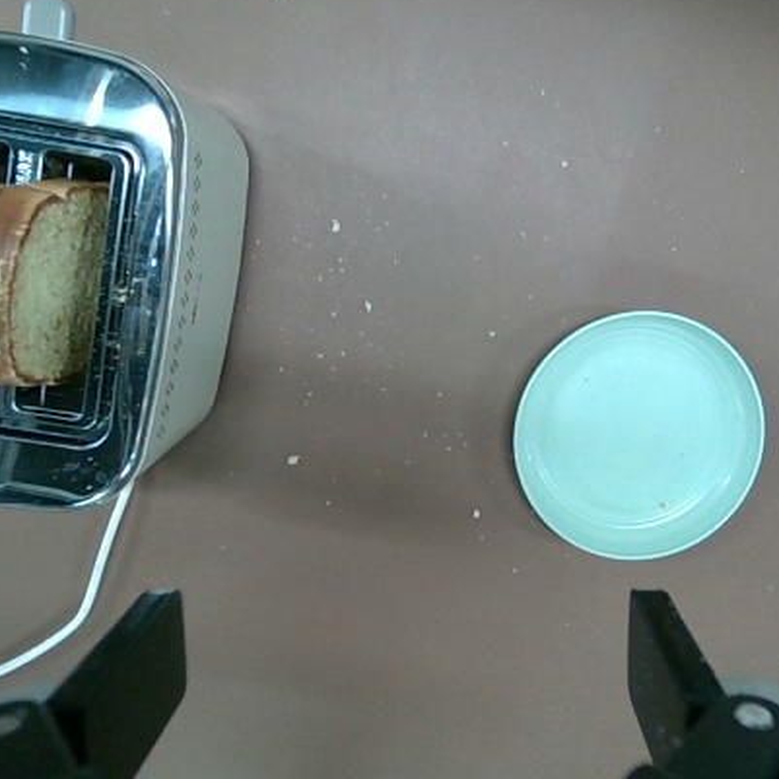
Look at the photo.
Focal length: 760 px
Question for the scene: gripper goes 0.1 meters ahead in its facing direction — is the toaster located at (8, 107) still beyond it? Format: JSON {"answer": true}
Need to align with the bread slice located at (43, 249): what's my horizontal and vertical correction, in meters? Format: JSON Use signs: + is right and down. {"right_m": -0.190, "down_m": -0.079}
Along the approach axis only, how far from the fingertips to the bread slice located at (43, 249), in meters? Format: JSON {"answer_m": 0.206}
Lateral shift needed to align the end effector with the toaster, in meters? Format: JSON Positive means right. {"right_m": -0.216}
